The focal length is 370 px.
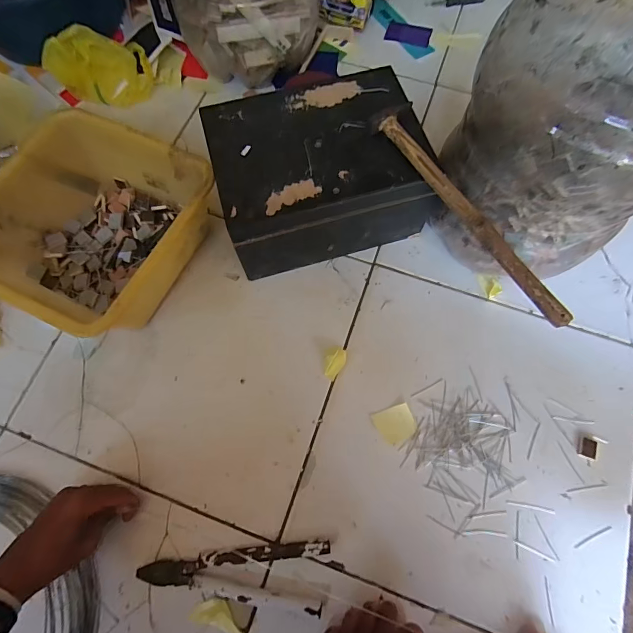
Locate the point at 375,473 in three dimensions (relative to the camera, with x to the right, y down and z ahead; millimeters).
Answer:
(75, 199, 469)

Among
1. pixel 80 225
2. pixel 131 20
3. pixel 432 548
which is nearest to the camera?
pixel 432 548

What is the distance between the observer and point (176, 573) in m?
0.43

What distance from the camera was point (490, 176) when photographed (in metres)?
0.40

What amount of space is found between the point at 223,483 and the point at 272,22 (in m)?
0.67

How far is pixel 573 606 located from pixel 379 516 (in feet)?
0.77

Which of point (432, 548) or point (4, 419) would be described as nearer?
point (432, 548)

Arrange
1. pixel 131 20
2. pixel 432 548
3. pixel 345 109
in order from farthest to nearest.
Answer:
pixel 131 20 > pixel 345 109 > pixel 432 548

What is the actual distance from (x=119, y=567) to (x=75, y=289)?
0.37 metres

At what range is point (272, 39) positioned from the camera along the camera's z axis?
0.59 metres

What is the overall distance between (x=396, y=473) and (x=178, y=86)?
0.74 metres

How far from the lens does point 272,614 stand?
422 millimetres

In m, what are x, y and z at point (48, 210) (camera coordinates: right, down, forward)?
(-0.391, -0.155, 0.540)

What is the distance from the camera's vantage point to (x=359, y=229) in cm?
51.8

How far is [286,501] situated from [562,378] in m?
0.41

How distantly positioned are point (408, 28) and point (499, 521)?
871 mm

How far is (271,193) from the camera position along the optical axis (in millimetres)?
451

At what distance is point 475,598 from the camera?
0.43 metres

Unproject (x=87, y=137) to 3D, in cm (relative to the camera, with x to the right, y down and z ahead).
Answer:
(-32.3, -25.3, 52.2)

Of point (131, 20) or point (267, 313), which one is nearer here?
point (267, 313)

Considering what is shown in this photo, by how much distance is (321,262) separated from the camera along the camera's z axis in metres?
0.57

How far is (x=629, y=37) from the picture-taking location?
0.833 feet

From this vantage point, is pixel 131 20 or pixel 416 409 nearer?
pixel 416 409
